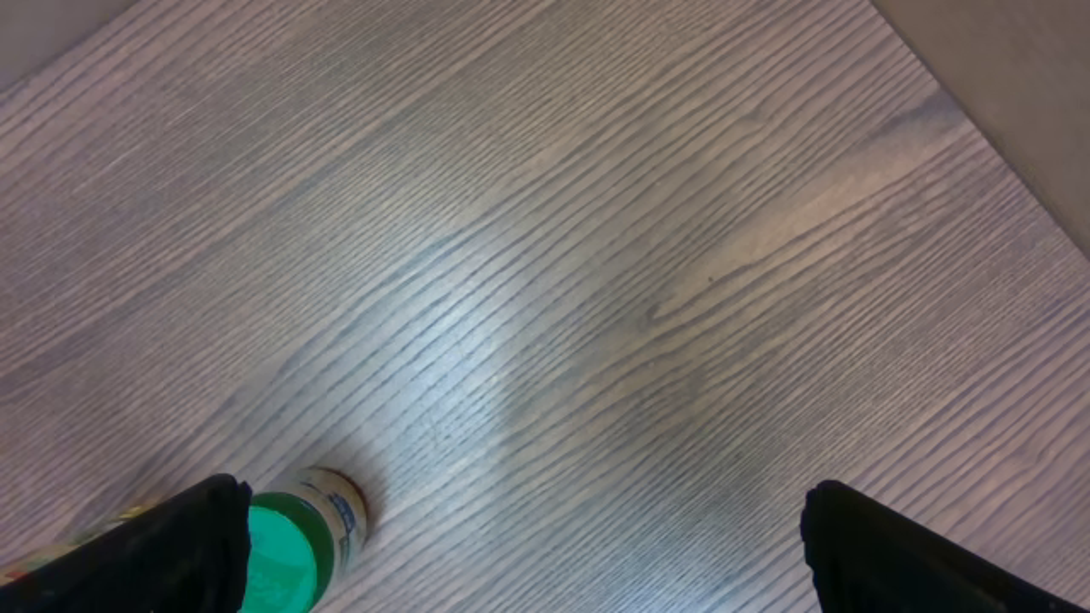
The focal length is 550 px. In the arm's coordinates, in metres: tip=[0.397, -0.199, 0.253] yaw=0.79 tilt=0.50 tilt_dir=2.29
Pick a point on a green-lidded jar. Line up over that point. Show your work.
Green-lidded jar: pixel (309, 516)
Going straight down, the gripper lands at: (526, 387)
Error right in the picture ≈ -0.108 m
Error up in the picture ≈ -0.060 m
Picture right, in the arm's axes = (cos(yaw), sin(yaw)) = (cos(0.79), sin(0.79)) = (0.704, 0.710)
Picture up, in the arm's axes = (-sin(yaw), cos(yaw)) = (-0.710, 0.704)
Move = error right × picture right + error up × picture up = -0.108 × (0.704, 0.710) + (-0.060) × (-0.710, 0.704) = (-0.033, -0.119) m
Target = tip + move = (0.397, -0.199) + (-0.033, -0.119) = (0.364, -0.318) m
Distance to move = √((-0.033)² + (-0.119)²) = 0.123 m
Lined up before moving (within 0.02 m)? 0.123 ≥ 0.02, so no
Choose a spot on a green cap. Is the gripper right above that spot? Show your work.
Green cap: pixel (281, 571)
Going straight down, the gripper lands at: (526, 387)
Error right in the picture ≈ -0.116 m
Error up in the picture ≈ -0.081 m
Picture right, in the arm's axes = (cos(yaw), sin(yaw)) = (cos(0.79), sin(0.79)) = (0.704, 0.710)
Picture up, in the arm's axes = (-sin(yaw), cos(yaw)) = (-0.710, 0.704)
Move = error right × picture right + error up × picture up = -0.116 × (0.704, 0.710) + (-0.081) × (-0.710, 0.704) = (-0.024, -0.139) m
Target = tip + move = (0.397, -0.199) + (-0.024, -0.139) = (0.373, -0.338) m
Distance to move = √((-0.024)² + (-0.139)²) = 0.141 m
Lined up (within 0.02 m)? 0.141 ≥ 0.02, so no
